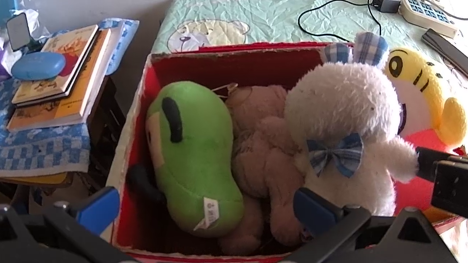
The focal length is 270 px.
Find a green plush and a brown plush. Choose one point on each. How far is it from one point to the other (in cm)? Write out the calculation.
Green plush: pixel (190, 132), depth ≈ 19.5 cm
Brown plush: pixel (264, 171), depth ≈ 20.0 cm
Offset across the image ≈ 6.3 cm
Depth offset = 20.0 - 19.5 = 0.5 cm
Straight-line distance = √(offset across the image² + depth offset²) = √(6.3² + 0.5²) = 6.3 cm
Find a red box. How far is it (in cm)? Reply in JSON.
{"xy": [143, 230], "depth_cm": 18.6}
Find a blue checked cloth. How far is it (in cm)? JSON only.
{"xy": [347, 155], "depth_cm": 14.3}
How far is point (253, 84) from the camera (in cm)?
27.9
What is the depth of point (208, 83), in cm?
28.0
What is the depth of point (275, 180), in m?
0.192
